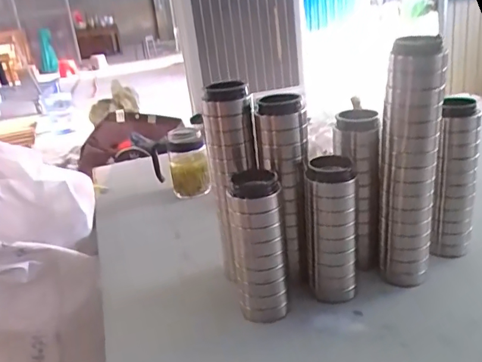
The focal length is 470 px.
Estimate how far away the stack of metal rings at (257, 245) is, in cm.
59.4
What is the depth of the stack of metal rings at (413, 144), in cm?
61.5
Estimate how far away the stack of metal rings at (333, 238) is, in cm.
61.1
